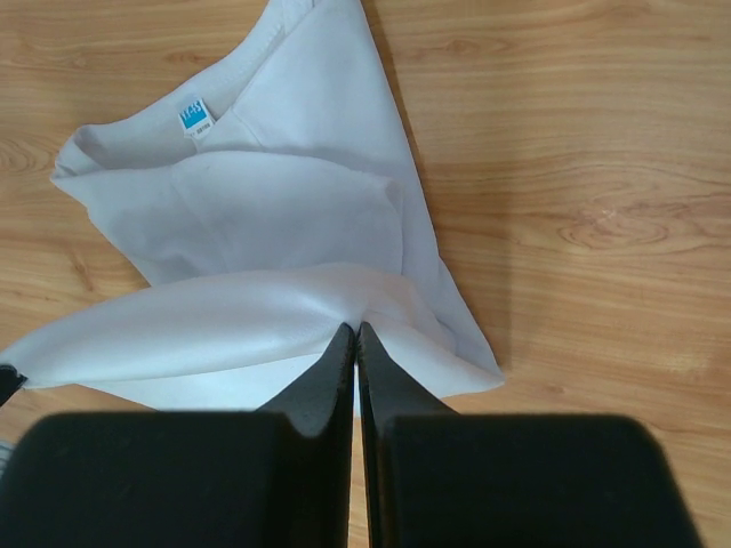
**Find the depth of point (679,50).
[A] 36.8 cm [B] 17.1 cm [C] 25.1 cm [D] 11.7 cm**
[B] 17.1 cm

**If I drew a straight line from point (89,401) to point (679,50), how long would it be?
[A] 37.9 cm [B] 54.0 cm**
[B] 54.0 cm

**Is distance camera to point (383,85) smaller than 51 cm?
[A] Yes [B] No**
[A] Yes

